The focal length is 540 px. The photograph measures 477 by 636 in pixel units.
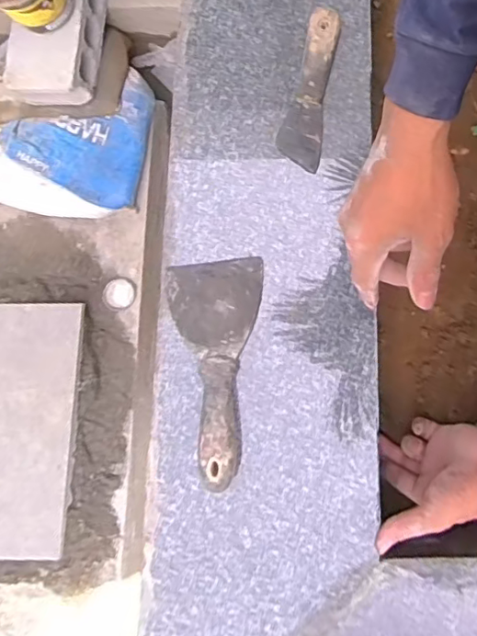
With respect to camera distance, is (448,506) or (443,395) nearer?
(448,506)

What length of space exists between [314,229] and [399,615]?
34.7 cm

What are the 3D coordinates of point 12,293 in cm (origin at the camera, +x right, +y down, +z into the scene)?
(-60.8, -10.3, 166.6)

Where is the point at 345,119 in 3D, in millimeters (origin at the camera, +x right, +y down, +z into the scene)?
(110, -205, 516)

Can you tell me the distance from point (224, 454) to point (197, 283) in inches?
6.10

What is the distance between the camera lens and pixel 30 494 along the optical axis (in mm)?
1639

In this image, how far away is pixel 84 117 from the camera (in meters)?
1.611

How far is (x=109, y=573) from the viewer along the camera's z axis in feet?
5.626

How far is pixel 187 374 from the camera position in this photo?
56.7 centimetres

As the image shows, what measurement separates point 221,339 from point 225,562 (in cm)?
19.3

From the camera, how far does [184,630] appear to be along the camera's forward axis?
0.578m

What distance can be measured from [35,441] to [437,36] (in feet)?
5.129

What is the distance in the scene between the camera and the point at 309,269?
21.12 inches

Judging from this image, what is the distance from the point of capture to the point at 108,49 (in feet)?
5.408

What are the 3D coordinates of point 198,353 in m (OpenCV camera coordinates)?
(-0.032, 0.024, 0.552)

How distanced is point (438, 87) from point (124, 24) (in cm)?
172.4

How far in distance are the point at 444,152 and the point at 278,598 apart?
1.402 ft

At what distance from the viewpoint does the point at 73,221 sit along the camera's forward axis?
66.35 inches

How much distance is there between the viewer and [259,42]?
531 millimetres
